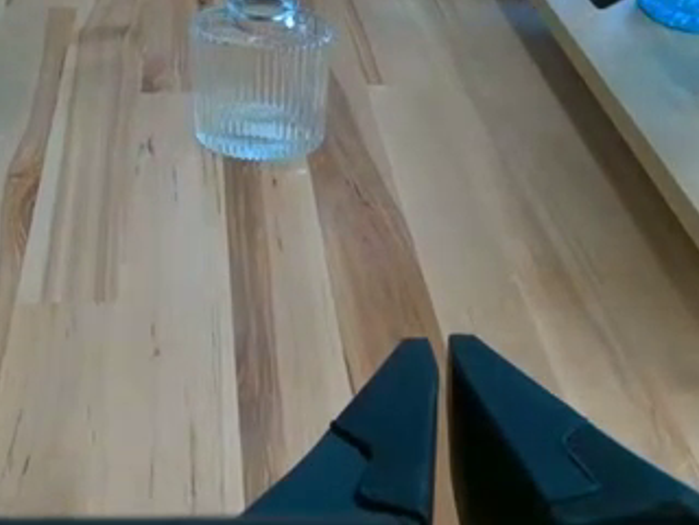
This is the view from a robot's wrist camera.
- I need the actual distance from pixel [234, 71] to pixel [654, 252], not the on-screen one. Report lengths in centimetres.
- 22.9 cm
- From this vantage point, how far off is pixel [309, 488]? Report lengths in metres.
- 0.062 m
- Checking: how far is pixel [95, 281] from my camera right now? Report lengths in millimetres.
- 307 mm
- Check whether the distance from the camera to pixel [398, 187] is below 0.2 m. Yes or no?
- no
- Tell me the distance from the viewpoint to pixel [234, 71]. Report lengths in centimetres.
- 34.2 cm
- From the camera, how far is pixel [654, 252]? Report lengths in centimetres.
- 35.6 cm
